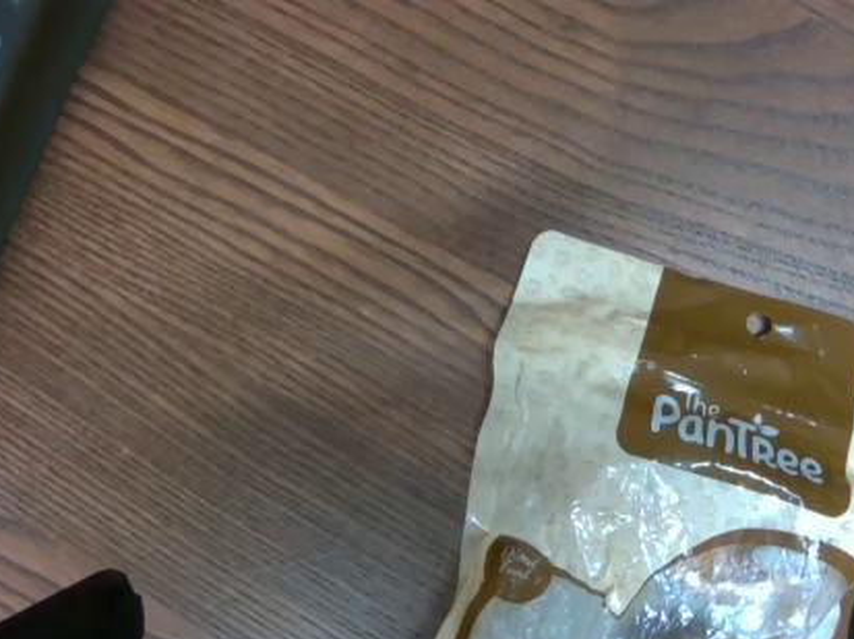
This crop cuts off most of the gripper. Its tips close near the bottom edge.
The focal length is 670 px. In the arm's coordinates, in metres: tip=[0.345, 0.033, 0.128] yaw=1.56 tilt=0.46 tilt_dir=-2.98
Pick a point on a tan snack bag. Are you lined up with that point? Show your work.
Tan snack bag: at (737, 445)
Going straight down, the gripper lands at: (511, 479)
Error right in the image ≈ 0.067 m
Error up in the image ≈ 0.014 m
Image right, in the arm's axes = (cos(yaw), sin(yaw)) = (cos(1.56), sin(1.56)) = (0.011, 1.000)
Image up, in the arm's axes = (-sin(yaw), cos(yaw)) = (-1.000, 0.011)
Move = error right × image right + error up × image up = 0.067 × (0.011, 1.000) + 0.014 × (-1.000, 0.011) = (-0.013, 0.067) m
Goal = tip + move = (0.345, 0.033) + (-0.013, 0.067) = (0.332, 0.100) m
Distance to move = √((-0.013)² + 0.067²) = 0.068 m
Lined up (within 0.02 m)? 0.068 ≥ 0.02, so no
